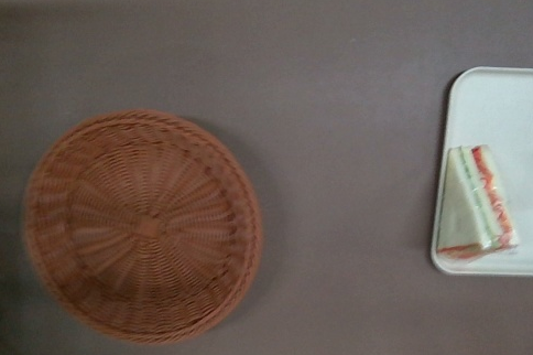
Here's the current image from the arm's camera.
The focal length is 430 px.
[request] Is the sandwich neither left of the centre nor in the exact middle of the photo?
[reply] Yes
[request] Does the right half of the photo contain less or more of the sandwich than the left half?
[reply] More
